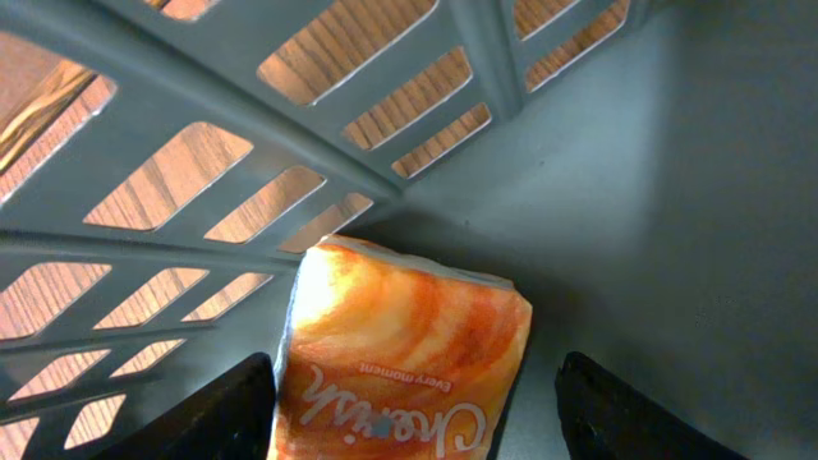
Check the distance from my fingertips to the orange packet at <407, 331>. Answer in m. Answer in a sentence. The Euclidean distance from the gripper fingertips to the orange packet at <407, 331> is 0.014 m.
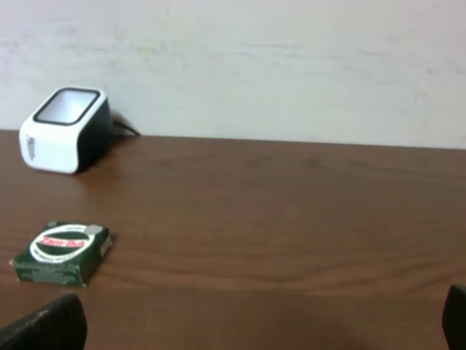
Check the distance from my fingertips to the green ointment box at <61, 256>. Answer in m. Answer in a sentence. The Euclidean distance from the gripper fingertips to the green ointment box at <61, 256> is 0.281 m.
